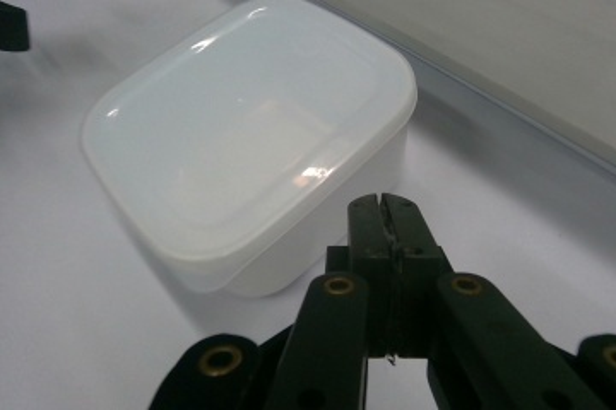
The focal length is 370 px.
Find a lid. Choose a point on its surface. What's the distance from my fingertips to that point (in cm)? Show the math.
Where the fingertips would meet: pixel (377, 226), depth: about 11.2 cm
Lid: pixel (243, 142), depth: about 14.4 cm
Ahead = object depth - fingertip depth = 14.4 - 11.2 = 3.2 cm
Right of the fingertips: about -4.9 cm
Down from the fingertips: about -3.1 cm
Straight-line distance = sqrt(ahead^2 + right^2 + down^2) = sqrt(3.2^2 + (-4.9)^2 + (-3.1)^2) = 6.6 cm
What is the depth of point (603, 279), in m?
0.168
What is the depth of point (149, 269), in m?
0.194
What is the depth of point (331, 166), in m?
0.134
